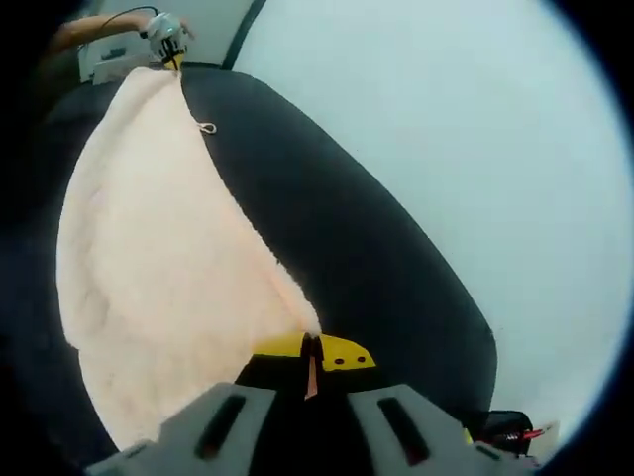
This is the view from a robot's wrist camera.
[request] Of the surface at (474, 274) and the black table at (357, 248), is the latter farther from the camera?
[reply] Nope.
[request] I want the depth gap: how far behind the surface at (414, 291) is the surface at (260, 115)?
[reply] About 0.126 meters.
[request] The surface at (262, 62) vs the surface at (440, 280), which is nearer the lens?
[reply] The surface at (440, 280).
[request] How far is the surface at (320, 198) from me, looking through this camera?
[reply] About 0.263 meters.
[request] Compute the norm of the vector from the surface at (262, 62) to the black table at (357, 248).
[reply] About 0.806 meters.
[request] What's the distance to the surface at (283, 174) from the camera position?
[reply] About 0.261 meters.
